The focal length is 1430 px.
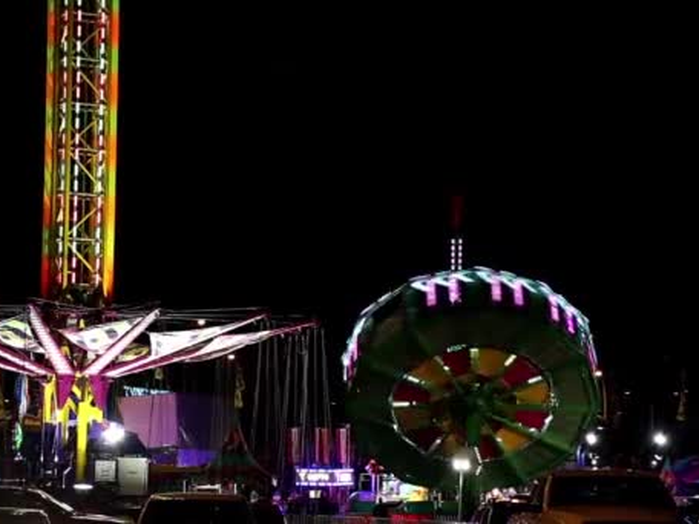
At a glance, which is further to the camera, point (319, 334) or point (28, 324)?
point (319, 334)

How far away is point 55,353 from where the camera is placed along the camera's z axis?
4090 centimetres

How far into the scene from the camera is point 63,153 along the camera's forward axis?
46.0 m

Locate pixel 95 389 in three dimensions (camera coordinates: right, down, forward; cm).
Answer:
(-762, 385, 4311)

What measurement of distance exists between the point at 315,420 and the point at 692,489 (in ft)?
45.1

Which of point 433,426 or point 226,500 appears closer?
point 226,500

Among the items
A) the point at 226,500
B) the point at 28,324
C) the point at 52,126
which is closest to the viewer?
the point at 226,500

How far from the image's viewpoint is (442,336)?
28.4 m

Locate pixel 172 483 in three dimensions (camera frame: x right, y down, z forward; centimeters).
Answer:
(-600, 751, 4862)

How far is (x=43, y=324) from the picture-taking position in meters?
38.7

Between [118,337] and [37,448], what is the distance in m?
6.26

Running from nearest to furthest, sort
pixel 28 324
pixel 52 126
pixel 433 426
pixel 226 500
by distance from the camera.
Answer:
1. pixel 226 500
2. pixel 433 426
3. pixel 28 324
4. pixel 52 126

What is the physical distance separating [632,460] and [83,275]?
3937 cm

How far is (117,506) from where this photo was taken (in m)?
32.5

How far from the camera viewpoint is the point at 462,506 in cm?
2886

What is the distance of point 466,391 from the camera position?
2919 centimetres

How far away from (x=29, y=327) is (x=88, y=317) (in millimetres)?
2212

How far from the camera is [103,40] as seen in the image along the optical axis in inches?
1846

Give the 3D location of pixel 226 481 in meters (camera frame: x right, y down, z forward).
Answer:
(-3.66, 6.52, 42.49)

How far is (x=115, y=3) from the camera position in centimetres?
4727

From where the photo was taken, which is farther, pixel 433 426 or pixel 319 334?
pixel 319 334

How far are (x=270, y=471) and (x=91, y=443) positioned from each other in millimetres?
6923

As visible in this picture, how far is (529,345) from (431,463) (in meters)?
3.27
